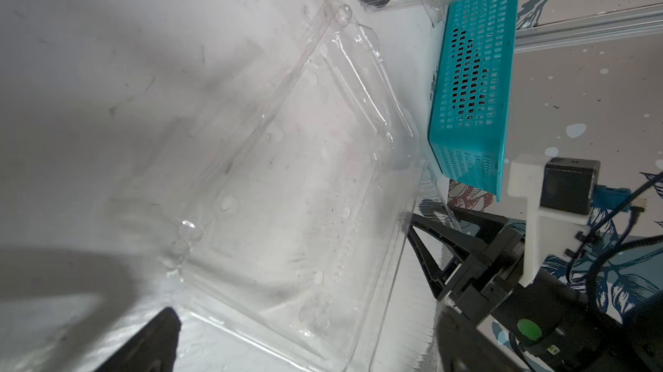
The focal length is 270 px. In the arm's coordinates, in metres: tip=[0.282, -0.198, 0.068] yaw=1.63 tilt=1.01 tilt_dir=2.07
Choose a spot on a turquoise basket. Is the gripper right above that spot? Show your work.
Turquoise basket: at (471, 101)
Spot straight below the gripper: (212, 275)
Error right in the picture ≈ 0.415 m
Error up in the picture ≈ 0.116 m
Picture right, in the arm's axes = (cos(yaw), sin(yaw)) = (cos(1.63), sin(1.63)) = (-0.059, 0.998)
Picture up, in the arm's axes = (-sin(yaw), cos(yaw)) = (-0.998, -0.059)
Move = error right × picture right + error up × picture up = 0.415 × (-0.059, 0.998) + 0.116 × (-0.998, -0.059) = (-0.140, 0.407) m
Goal = tip + move = (0.282, -0.198) + (-0.140, 0.407) = (0.142, 0.209) m
Length of the move = √((-0.140)² + 0.407²) = 0.430 m
Lined up (within 0.02 m)? 0.430 ≥ 0.02, so no
